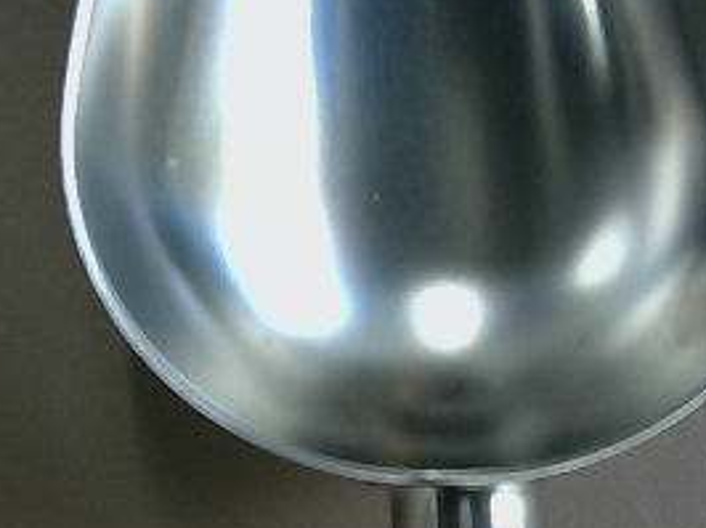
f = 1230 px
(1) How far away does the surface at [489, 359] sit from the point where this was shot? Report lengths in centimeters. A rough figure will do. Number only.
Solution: 17
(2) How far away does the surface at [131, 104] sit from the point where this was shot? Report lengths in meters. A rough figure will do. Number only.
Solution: 0.17
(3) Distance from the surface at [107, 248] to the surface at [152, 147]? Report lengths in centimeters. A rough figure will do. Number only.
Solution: 2
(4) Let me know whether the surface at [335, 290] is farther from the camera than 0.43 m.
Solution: no
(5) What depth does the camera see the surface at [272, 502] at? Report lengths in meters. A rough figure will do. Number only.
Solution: 0.20
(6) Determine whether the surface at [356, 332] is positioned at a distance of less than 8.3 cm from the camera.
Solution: no
